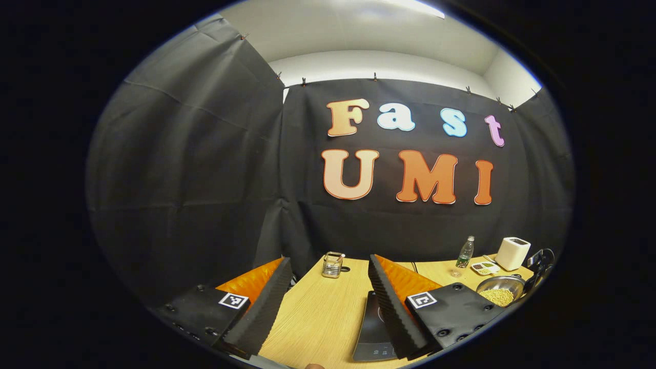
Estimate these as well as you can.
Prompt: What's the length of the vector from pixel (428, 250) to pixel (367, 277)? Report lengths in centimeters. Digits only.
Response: 44.5

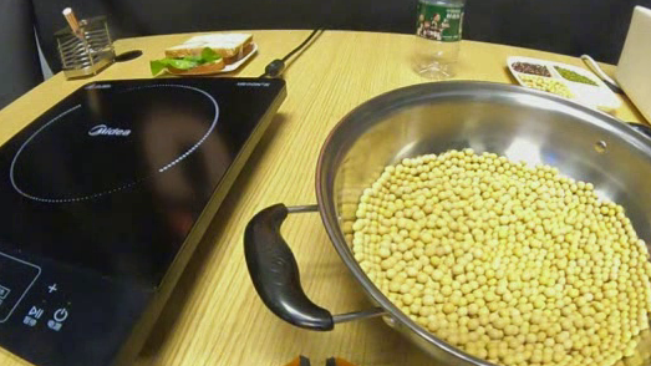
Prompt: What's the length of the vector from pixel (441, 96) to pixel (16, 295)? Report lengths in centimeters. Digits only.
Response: 35.4

